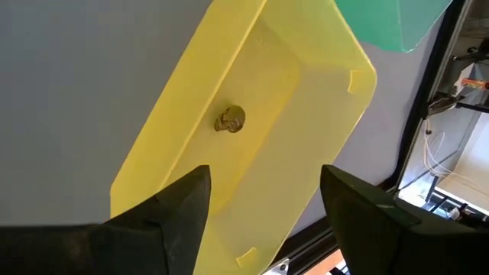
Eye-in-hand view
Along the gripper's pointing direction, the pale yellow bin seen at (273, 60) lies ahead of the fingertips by 11.7 centimeters.
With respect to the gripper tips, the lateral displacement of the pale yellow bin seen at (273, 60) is 1.4 centimeters to the right.
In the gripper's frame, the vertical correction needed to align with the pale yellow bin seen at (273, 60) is 4.3 centimeters up.
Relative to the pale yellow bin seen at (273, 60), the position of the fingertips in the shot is lower.
